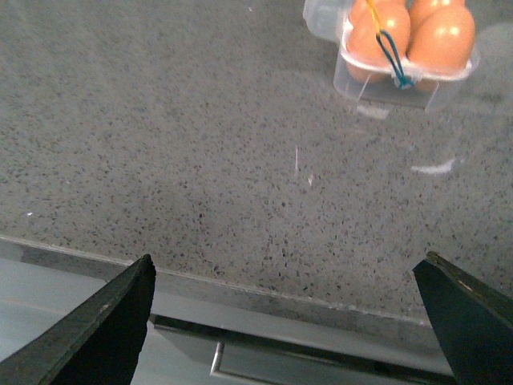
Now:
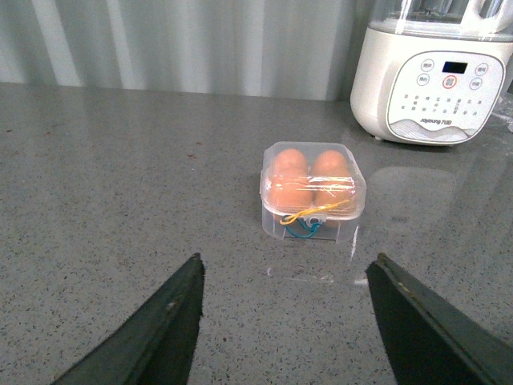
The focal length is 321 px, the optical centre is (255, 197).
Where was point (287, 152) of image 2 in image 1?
out of view
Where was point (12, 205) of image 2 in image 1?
[49, 41]
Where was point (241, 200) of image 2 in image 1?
[309, 50]
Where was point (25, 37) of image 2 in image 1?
out of view
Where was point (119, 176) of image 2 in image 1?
[164, 14]
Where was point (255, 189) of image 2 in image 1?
[327, 38]
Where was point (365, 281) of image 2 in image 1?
[456, 159]
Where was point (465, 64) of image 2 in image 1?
out of view
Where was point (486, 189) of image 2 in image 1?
out of view
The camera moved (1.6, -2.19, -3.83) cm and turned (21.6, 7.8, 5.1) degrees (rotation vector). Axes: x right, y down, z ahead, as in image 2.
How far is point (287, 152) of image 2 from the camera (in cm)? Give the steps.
In image 1: out of view, so can't triangulate
Depth by eye ≈ 34.1 cm
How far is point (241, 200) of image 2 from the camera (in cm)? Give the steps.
In image 1: (309, 50)
Lens distortion: small
With the camera's turn undone = (309, 50) rotated by (-21.6, -7.8, -5.1) degrees = (255, 179)
Shift in y = 179 - 200 = -21 px
Pixels from centre = 179 - 197 = -18 px
Depth = (focal length · move down - pixels from centre · move ahead) / shift = (321 · (-2.19) - (-18) · (-3.83)) / (-21) = (-702.99 - 68.94) / (-21) = -771.93 / (-21) = 36.8 cm
